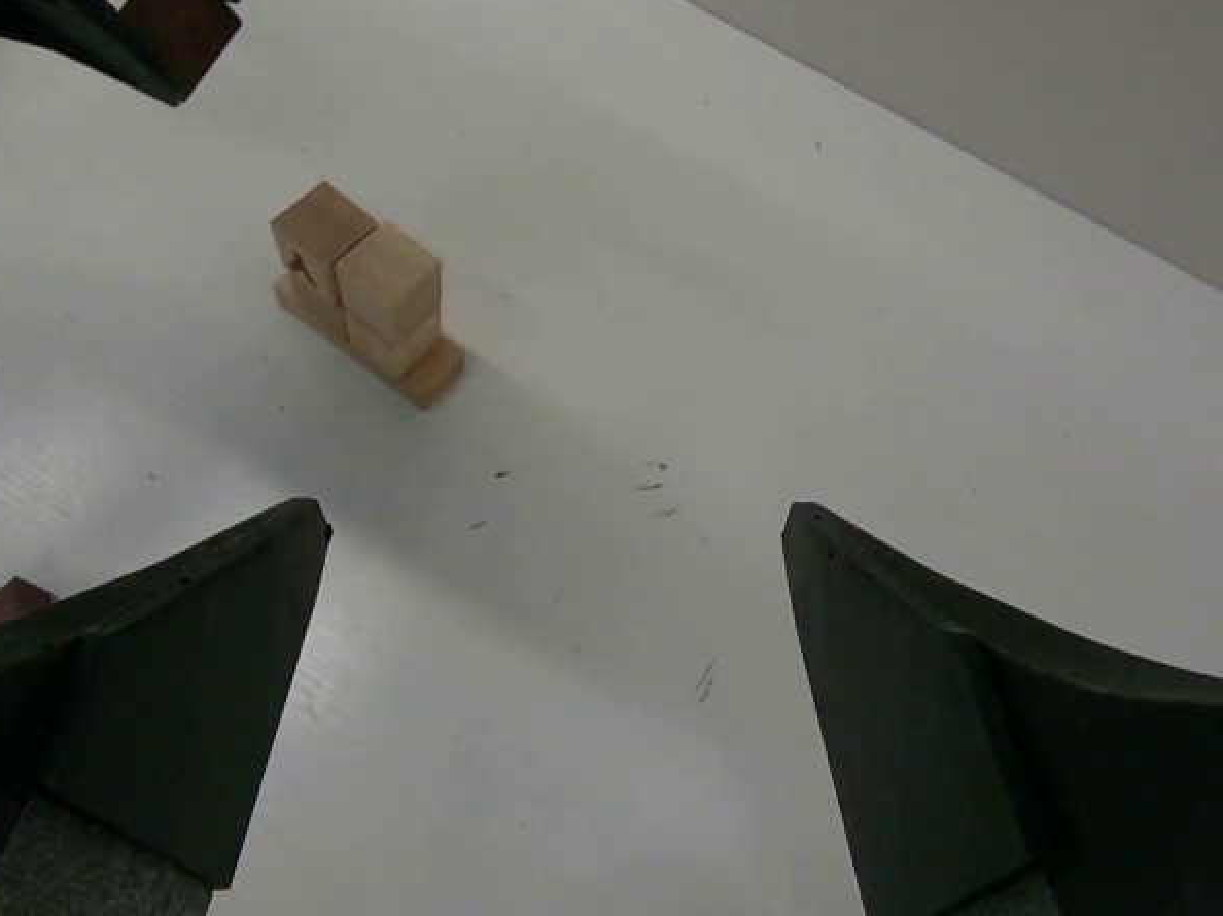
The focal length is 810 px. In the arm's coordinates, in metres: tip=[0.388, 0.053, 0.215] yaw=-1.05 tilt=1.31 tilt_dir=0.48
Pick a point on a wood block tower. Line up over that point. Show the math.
Wood block tower: pixel (355, 278)
Spot straight below the gripper: (493, 669)
Gap right in the image ~ -0.064 m
Gap up in the image ~ 0.132 m
Image right, in the arm's axes = (cos(yaw), sin(yaw)) = (cos(-1.05), sin(-1.05)) = (0.498, -0.867)
Image up, in the arm's axes = (-sin(yaw), cos(yaw)) = (0.867, 0.498)
Move = gap right * image right + gap up * image up = -0.064 * (0.498, -0.867) + 0.132 * (0.867, 0.498) = (0.083, 0.121) m
Goal = tip + move = (0.388, 0.053) + (0.083, 0.121) = (0.471, 0.174) m
Length of the move = sqrt(0.083**2 + 0.121**2) = 0.147 m
Already lined up (within 0.02 m)? 0.147 >= 0.02, so no
